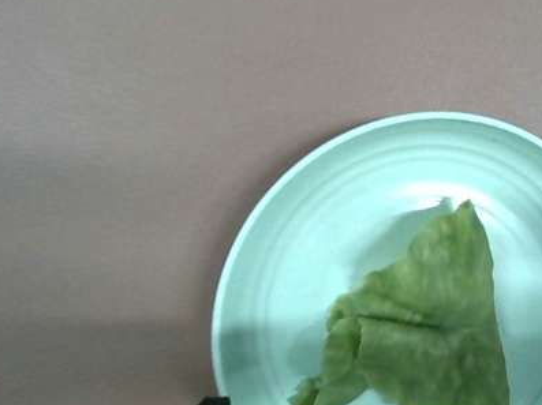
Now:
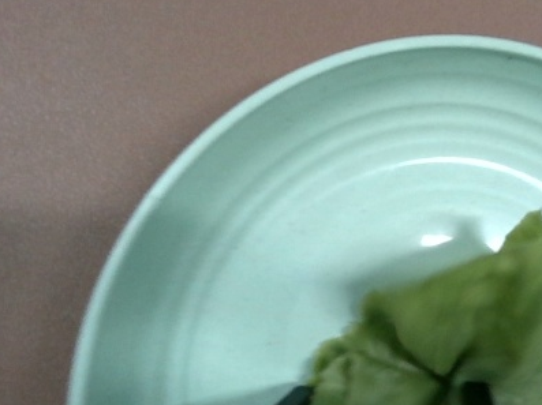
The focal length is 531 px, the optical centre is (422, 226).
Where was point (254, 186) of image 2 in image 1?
[308, 203]
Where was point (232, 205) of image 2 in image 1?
[295, 215]
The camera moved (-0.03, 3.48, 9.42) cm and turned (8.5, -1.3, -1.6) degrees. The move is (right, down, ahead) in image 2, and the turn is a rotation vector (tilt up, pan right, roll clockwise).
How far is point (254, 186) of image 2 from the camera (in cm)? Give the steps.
In image 1: (308, 203)
Lens distortion: small
With the camera's turn undone = (308, 203) rotated by (-8.5, 1.3, 1.6) degrees = (320, 279)
Shift in y = 279 - 186 = 93 px
Pixels from centre = 279 - 226 = 53 px
Depth = (focal length × move down - pixels from centre × move ahead) / shift = (531 × 3.48 - 53 × 9.42) / 93 = (1847.88 - 499.26) / 93 = 1348.62 / 93 = 14.5 cm
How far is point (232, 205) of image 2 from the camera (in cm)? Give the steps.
In image 1: (295, 215)
Lens distortion: small
With the camera's turn undone = (295, 215) rotated by (-8.5, 1.3, 1.6) degrees = (306, 291)
Shift in y = 291 - 205 = 86 px
Pixels from centre = 291 - 226 = 65 px
Depth = (focal length × move down - pixels from centre × move ahead) / shift = (531 × 3.48 - 65 × 9.42) / 86 = (1847.88 - 612.3) / 86 = 1235.58 / 86 = 14.4 cm
